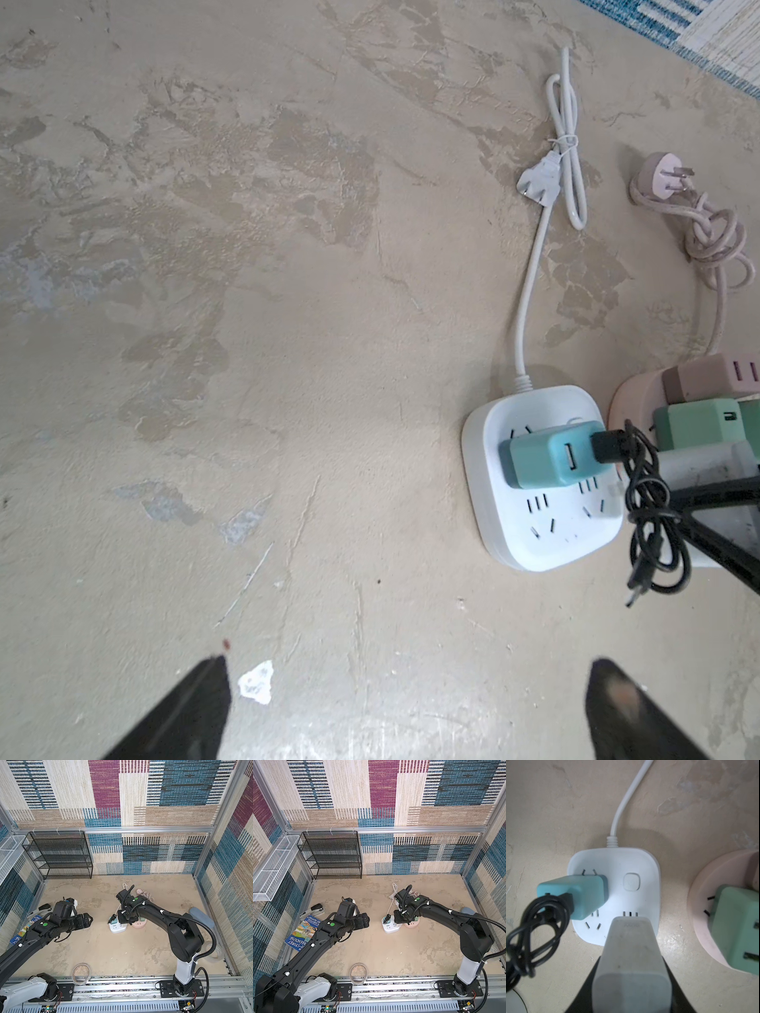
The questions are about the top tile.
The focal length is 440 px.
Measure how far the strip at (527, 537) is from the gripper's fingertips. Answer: approx 179 millimeters
